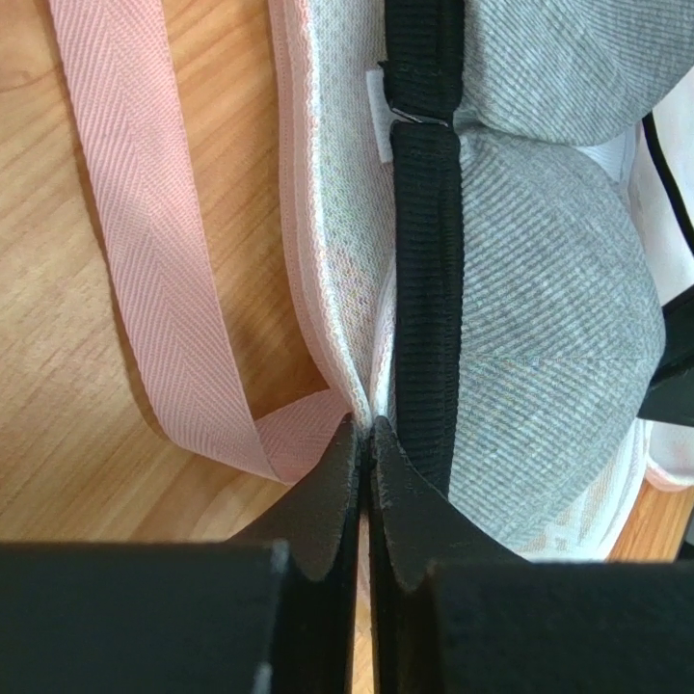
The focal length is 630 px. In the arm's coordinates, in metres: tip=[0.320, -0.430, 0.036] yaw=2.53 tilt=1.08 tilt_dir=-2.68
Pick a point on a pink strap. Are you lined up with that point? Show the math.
Pink strap: at (110, 30)
Going straight down, the gripper lands at: (310, 425)
Gap right in the picture ≈ -0.056 m
Gap up in the picture ≈ 0.082 m
Picture right, in the arm's axes = (cos(yaw), sin(yaw)) = (cos(2.53), sin(2.53)) = (-0.819, 0.574)
Picture up, in the arm's axes = (-sin(yaw), cos(yaw)) = (-0.574, -0.819)
Move = gap right * picture right + gap up * picture up = -0.056 * (-0.819, 0.574) + 0.082 * (-0.574, -0.819) = (-0.001, -0.099) m
Target = tip + move = (0.320, -0.430) + (-0.001, -0.099) = (0.319, -0.529) m
Length of the move = sqrt((-0.001)^2 + (-0.099)^2) = 0.099 m
Lined up (within 0.02 m)? 0.099 >= 0.02, so no
